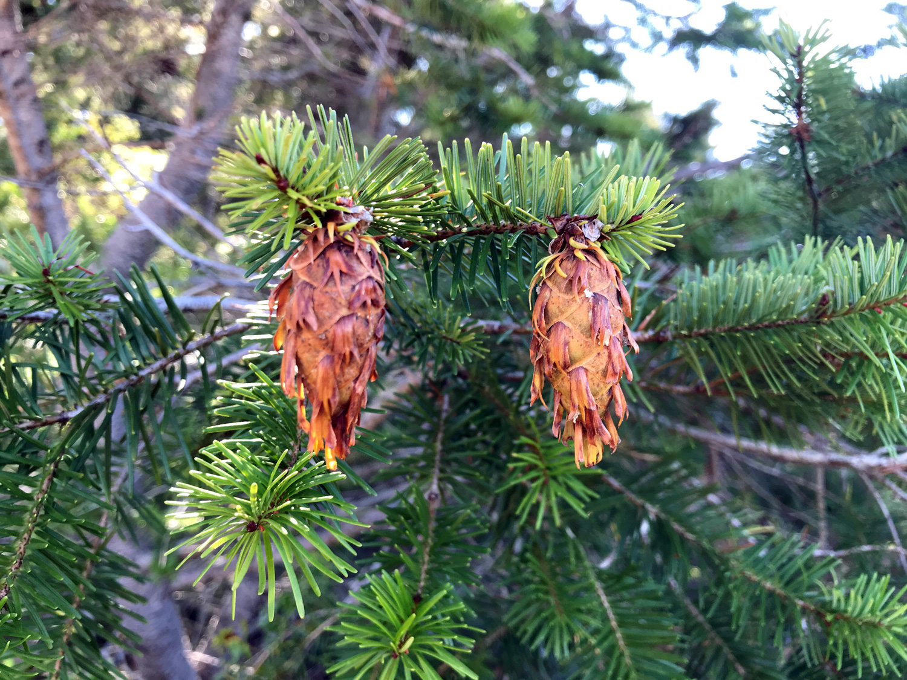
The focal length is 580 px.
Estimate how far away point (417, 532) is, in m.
0.22
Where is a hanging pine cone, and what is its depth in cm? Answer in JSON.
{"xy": [332, 327], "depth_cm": 14.3}
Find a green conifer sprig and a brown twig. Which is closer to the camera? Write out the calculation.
Green conifer sprig: pixel (263, 516), depth ≈ 15.0 cm
Brown twig: pixel (132, 379), depth ≈ 21.7 cm
Comparison: 15.0 < 21.7
Closer to the camera: green conifer sprig
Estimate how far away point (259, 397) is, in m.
0.18
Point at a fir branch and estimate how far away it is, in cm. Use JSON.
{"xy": [433, 495], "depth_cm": 23.7}
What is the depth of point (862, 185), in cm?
33.0
